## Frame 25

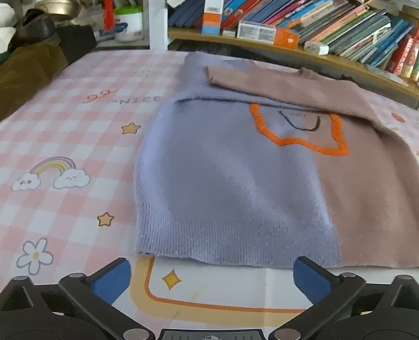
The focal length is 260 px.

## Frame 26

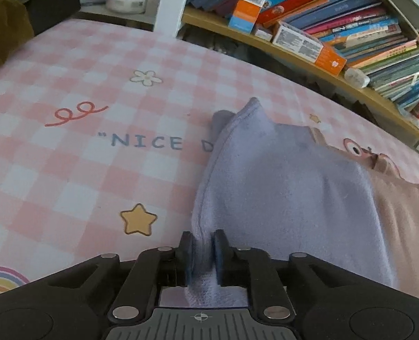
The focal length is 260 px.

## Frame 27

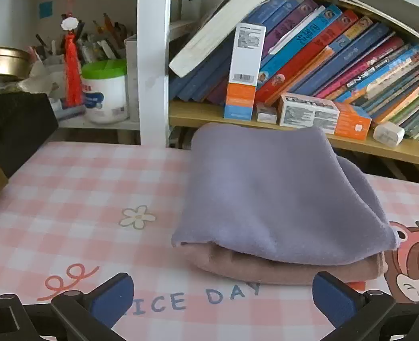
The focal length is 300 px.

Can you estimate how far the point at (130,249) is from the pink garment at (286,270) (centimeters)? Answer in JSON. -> {"result_cm": 14.2}
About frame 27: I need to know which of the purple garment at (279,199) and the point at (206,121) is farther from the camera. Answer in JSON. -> {"result": "point at (206,121)"}
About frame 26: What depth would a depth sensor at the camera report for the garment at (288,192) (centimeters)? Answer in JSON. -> {"result_cm": 19.8}
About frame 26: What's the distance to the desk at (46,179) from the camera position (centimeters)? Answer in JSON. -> {"result_cm": 16.5}
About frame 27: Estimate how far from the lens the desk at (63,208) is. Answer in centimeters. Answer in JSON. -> {"result_cm": 30.7}
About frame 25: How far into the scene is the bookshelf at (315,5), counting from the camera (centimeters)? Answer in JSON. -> {"result_cm": 49.5}
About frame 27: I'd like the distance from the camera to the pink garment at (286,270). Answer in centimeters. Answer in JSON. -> {"result_cm": 23.0}
